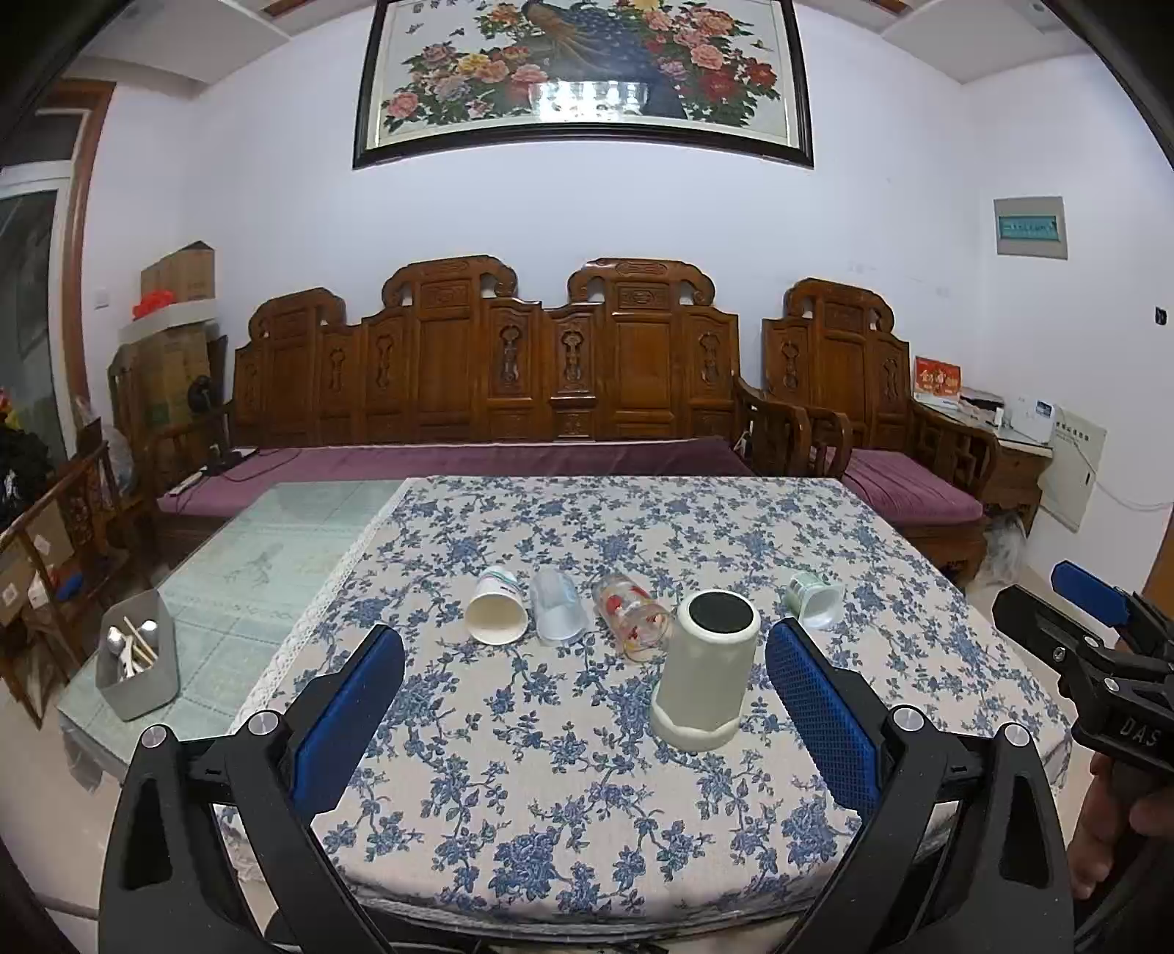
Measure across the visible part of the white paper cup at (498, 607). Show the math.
True size ≈ 6.7 cm
Edges: (473, 596), (527, 621)
Size in pixels = √((527 − 473)² + (621 − 596)²) = 60 px
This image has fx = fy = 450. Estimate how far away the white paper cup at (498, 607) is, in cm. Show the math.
Distance from the camera = focal length × true size / size in pixels = 450 × 6.7 / 60 = 50.2 cm
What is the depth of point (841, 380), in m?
1.52
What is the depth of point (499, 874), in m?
0.25
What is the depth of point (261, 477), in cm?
124.7
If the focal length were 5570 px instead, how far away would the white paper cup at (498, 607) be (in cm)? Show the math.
Distance from the camera = focal length × true size / size in pixels = 5570 × 6.7 / 60 = 622.0 cm
